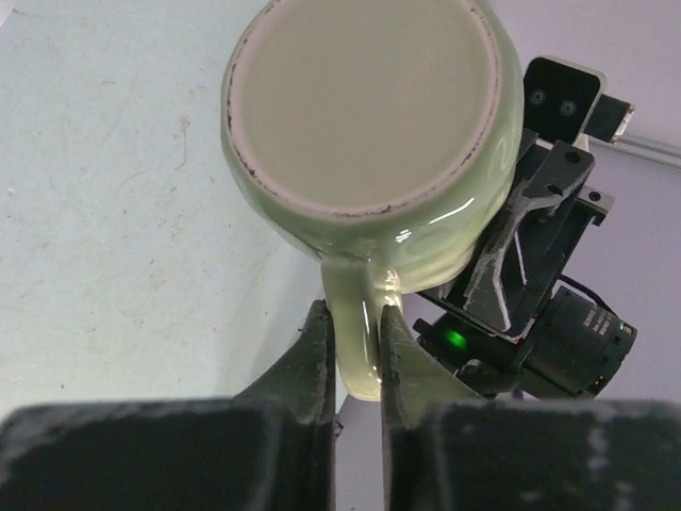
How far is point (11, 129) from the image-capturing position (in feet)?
0.880

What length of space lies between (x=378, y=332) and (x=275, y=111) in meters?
0.058

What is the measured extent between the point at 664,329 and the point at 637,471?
86.5 cm

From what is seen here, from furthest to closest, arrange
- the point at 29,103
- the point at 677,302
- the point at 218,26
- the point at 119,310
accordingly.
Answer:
the point at 677,302 → the point at 119,310 → the point at 218,26 → the point at 29,103

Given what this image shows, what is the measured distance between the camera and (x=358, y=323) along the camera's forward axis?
115mm

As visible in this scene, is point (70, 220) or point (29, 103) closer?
point (29, 103)

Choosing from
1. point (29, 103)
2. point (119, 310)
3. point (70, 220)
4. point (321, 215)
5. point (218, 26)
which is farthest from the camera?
point (119, 310)

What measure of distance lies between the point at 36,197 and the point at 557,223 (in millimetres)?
303

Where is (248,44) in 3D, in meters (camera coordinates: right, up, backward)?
(-0.022, 0.051, -0.111)

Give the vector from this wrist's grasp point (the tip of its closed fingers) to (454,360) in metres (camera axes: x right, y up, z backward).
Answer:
(0.071, -0.054, -0.163)

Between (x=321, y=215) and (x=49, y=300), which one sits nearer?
(x=321, y=215)

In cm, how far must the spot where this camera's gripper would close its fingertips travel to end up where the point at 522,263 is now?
9.7

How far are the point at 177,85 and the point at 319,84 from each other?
269 mm

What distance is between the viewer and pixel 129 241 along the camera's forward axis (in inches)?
14.10

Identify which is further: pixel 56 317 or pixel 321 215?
pixel 56 317

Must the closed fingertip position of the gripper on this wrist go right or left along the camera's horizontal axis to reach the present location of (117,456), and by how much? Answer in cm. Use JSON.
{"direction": "left", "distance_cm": 2.5}

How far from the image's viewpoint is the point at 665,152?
2.497 ft

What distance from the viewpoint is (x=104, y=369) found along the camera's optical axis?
38.9 cm

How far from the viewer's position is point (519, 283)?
0.205 metres

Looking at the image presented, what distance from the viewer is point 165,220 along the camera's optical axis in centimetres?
37.8

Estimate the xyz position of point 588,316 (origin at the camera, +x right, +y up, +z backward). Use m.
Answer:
(0.155, -0.038, -0.273)

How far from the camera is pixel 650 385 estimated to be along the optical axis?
0.703 m

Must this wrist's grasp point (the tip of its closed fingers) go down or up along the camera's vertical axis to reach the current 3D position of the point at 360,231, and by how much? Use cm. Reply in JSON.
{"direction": "up", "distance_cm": 2.4}

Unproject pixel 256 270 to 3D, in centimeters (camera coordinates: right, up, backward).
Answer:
(-8.9, -1.7, -50.0)

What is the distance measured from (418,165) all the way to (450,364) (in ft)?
0.775

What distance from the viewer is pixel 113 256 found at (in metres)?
0.352

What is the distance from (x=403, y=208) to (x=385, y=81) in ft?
0.100
